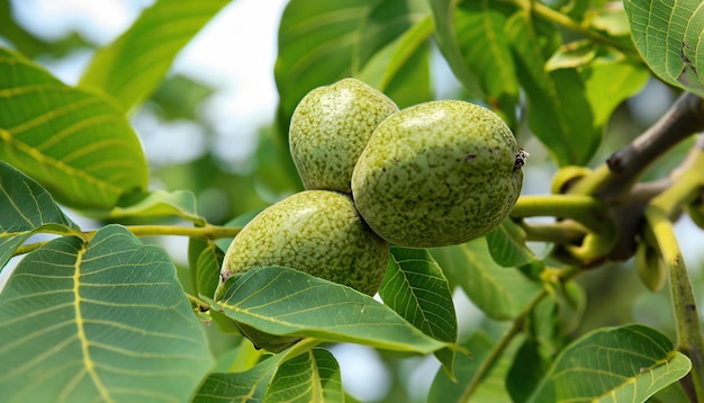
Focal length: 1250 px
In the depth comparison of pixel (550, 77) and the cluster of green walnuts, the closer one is the cluster of green walnuts.
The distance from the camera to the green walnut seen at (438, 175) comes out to 358 mm.
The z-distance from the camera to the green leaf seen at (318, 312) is 341 mm.
